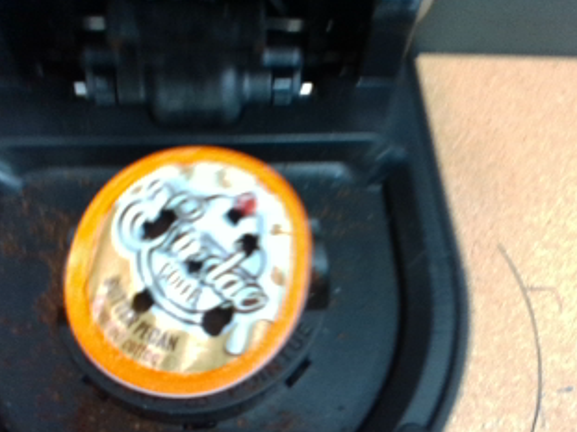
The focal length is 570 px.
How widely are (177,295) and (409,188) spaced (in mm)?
61

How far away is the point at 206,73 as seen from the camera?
0.446 feet

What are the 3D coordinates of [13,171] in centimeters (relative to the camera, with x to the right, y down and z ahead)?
(-6.5, -1.0, 13.6)

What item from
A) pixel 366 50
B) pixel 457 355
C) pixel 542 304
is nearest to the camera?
pixel 457 355

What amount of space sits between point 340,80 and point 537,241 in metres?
0.354

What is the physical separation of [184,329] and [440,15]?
452 mm

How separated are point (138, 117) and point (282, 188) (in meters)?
0.041

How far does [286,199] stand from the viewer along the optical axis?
126 mm

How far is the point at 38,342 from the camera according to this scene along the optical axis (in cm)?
12.1

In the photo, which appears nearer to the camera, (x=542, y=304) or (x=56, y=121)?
(x=56, y=121)

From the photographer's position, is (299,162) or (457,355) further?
(299,162)

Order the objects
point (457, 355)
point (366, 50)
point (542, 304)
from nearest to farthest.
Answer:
point (457, 355) → point (366, 50) → point (542, 304)

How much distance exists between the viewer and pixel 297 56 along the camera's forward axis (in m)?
0.137

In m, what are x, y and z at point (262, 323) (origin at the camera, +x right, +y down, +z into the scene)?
(-0.005, 0.022, 0.115)

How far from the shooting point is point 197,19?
4.44 inches

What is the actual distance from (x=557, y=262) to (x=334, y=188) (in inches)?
14.07

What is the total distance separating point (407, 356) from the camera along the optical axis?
0.403 feet

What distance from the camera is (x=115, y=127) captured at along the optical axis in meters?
0.137

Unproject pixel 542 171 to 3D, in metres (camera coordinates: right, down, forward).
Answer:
(0.215, -0.038, 0.480)

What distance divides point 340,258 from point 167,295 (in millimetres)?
43

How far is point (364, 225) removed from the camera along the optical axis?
14.1 cm

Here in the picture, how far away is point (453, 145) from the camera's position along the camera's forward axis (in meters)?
0.486
